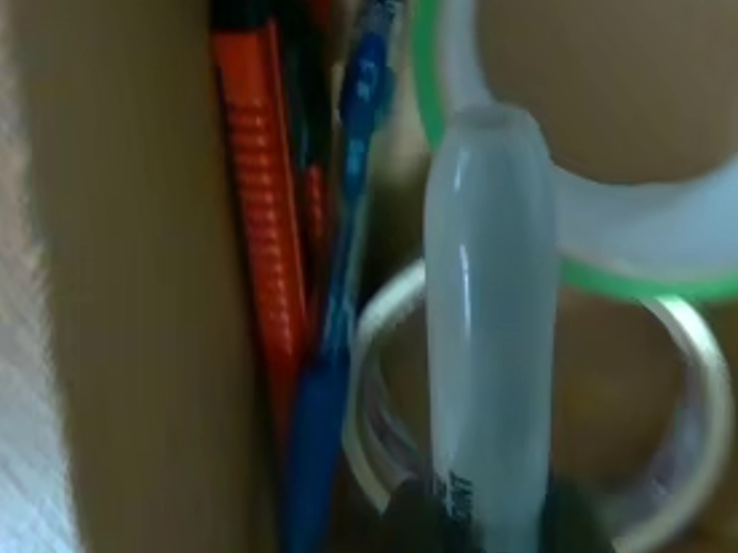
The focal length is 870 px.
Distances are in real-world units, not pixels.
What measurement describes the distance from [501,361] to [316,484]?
147 mm

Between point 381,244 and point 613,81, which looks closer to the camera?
point 613,81

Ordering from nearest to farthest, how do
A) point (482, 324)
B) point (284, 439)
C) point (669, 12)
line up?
point (482, 324) → point (669, 12) → point (284, 439)

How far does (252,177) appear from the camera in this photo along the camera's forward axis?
180 mm

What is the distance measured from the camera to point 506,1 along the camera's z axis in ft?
0.617

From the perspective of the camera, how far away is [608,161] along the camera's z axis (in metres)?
0.198

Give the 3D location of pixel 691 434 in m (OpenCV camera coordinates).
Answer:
(0.083, 0.041, 0.218)

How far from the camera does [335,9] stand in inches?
7.76

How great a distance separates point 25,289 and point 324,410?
9.1 centimetres

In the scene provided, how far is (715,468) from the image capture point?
0.218 m

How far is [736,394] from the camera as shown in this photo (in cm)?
21.4

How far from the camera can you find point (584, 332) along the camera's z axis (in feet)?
0.708

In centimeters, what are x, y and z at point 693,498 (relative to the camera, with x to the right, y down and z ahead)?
(8.4, 5.7, 21.9)

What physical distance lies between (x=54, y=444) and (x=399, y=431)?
9.9 centimetres

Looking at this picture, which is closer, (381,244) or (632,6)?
(632,6)

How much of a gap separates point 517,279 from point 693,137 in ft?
0.444

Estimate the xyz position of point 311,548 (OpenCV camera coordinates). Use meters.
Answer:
(-0.013, 0.068, 0.228)

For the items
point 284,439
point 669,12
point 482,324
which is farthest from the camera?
point 284,439

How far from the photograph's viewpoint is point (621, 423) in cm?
22.4

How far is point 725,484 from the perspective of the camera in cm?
22.5

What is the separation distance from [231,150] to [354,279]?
43 mm

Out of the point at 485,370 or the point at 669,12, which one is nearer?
the point at 485,370

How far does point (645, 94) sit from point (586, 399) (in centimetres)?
8.1
